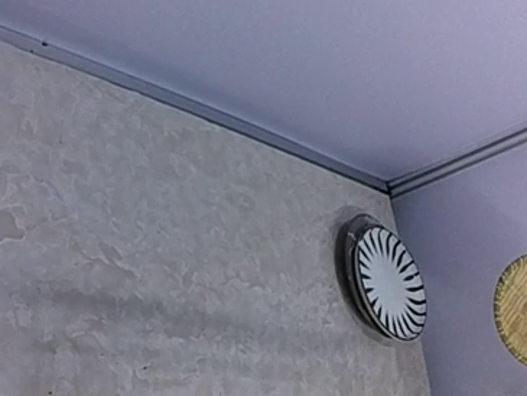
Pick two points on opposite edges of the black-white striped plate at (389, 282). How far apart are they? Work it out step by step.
True size ≈ 20.0 cm
Edges: (377, 225), (400, 340)
Size in the image = √((400 - 377)² + (340 - 225)²) = 117 px
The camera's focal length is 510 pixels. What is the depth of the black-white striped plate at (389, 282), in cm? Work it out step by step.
Distance = focal length × true size / size in the image = 510 × 20.0 / 117 = 87.2 cm
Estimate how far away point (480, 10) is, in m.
0.579
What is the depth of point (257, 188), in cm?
69.0
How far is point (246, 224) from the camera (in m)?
0.644
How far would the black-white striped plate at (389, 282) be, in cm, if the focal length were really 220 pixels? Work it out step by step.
Distance = focal length × true size / size in the image = 220 × 20.0 / 117 = 37.6 cm
